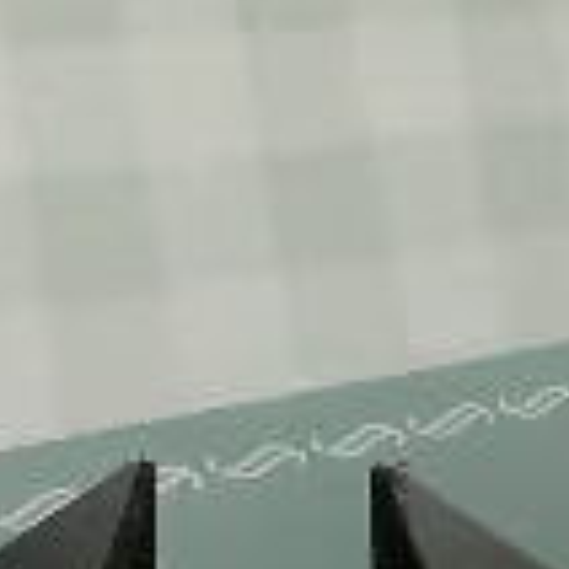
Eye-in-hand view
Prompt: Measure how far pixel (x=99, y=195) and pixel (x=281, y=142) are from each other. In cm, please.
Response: around 6.4 cm

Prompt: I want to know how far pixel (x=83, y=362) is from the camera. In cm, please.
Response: around 38.1 cm

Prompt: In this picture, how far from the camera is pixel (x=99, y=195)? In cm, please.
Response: around 39.2 cm

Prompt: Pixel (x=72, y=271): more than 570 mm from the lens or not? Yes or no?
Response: no

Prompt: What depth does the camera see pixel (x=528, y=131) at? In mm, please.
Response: around 455 mm

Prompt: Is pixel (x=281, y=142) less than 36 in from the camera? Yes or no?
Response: yes

